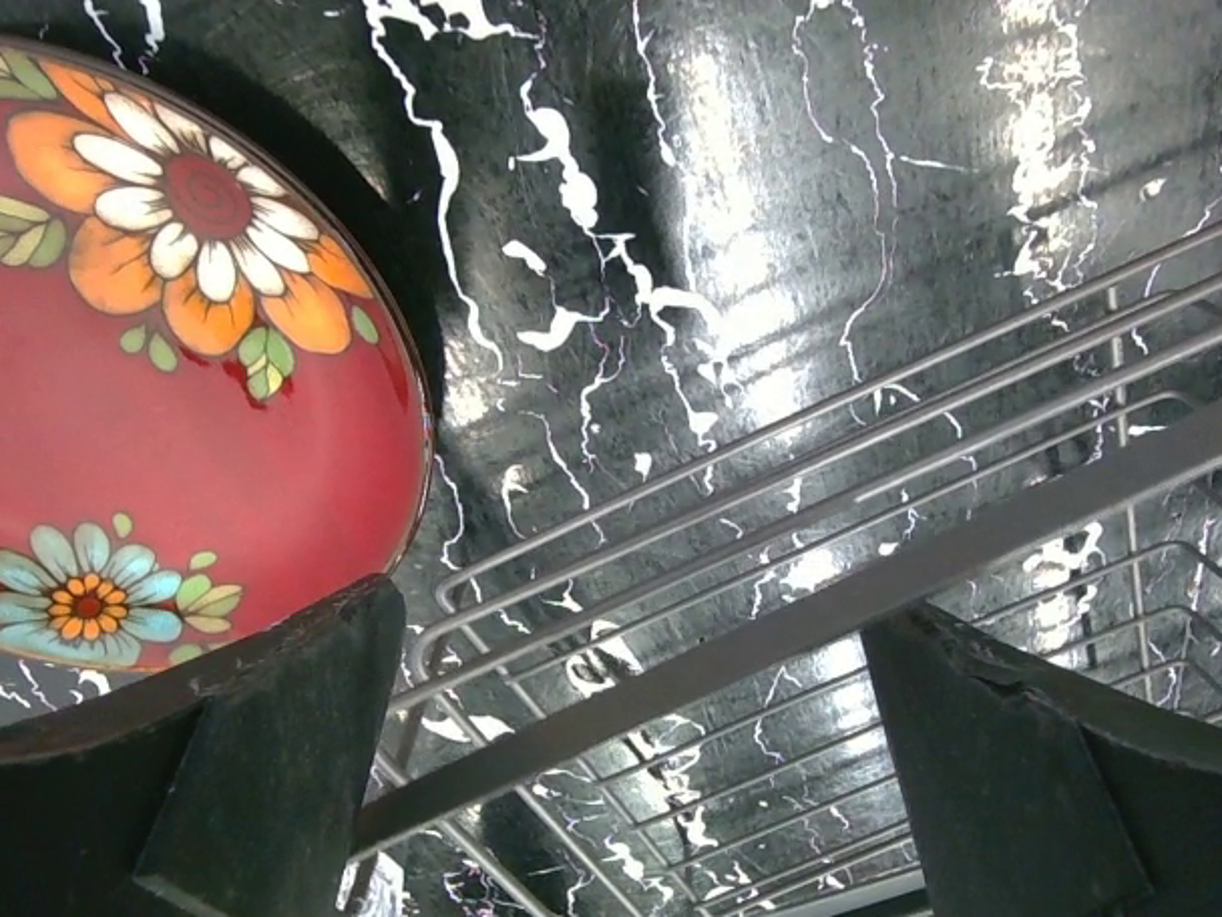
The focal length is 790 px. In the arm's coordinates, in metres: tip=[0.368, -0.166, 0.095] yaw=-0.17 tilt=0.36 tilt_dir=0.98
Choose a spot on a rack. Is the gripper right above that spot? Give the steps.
Rack: at (1088, 431)
Spot straight below the gripper: (595, 409)
Offset right in the picture ~ 0.155 m
Offset up in the picture ~ -0.016 m
Picture right, in the arm's axes = (cos(yaw), sin(yaw)) = (cos(-0.17), sin(-0.17)) = (0.986, -0.169)
Picture up, in the arm's axes = (-sin(yaw), cos(yaw)) = (0.169, 0.986)
Move = offset right * picture right + offset up * picture up = 0.155 * (0.986, -0.169) + (-0.016) * (0.169, 0.986) = (0.150, -0.042) m
New position = tip + move = (0.368, -0.166) + (0.150, -0.042) = (0.518, -0.208) m
Length of the move = sqrt(0.150**2 + (-0.042)**2) = 0.156 m
Lined up (within 0.02 m)? 0.156 >= 0.02, so no
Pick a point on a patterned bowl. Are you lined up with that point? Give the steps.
Patterned bowl: at (216, 441)
Spot straight below the gripper: (595, 409)
Offset right in the picture ~ -0.098 m
Offset up in the picture ~ -0.001 m
Picture right, in the arm's axes = (cos(yaw), sin(yaw)) = (cos(-0.17), sin(-0.17)) = (0.986, -0.169)
Picture up, in the arm's axes = (-sin(yaw), cos(yaw)) = (0.169, 0.986)
Move = offset right * picture right + offset up * picture up = -0.098 * (0.986, -0.169) + (-0.001) * (0.169, 0.986) = (-0.097, 0.016) m
New position = tip + move = (0.368, -0.166) + (-0.097, 0.016) = (0.271, -0.150) m
Length of the move = sqrt((-0.097)**2 + 0.016**2) = 0.098 m
Lined up (within 0.02 m)? 0.098 >= 0.02, so no
